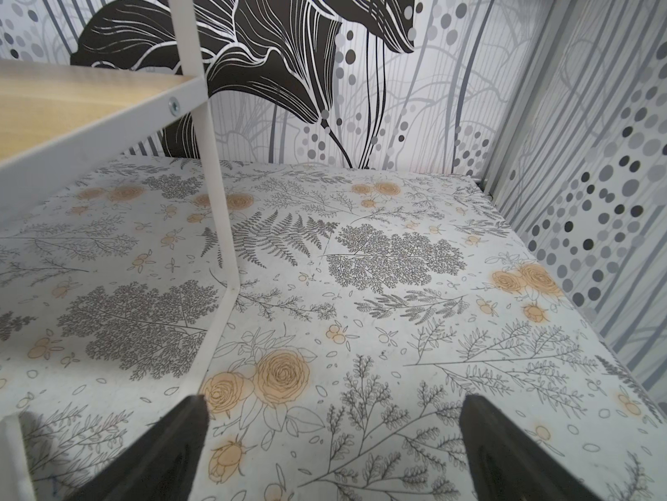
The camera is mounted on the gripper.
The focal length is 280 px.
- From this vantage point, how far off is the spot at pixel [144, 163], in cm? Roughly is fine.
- Estimated at 44 cm.
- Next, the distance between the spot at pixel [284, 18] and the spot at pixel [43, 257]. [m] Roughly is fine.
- Best guess: 0.38 m.
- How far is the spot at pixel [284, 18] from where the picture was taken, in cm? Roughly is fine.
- About 37 cm from the camera.
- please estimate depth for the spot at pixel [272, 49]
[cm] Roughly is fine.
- Depth: 39 cm.
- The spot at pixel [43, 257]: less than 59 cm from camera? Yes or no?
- Yes
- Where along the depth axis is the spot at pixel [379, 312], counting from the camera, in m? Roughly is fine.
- Close to 0.25 m.
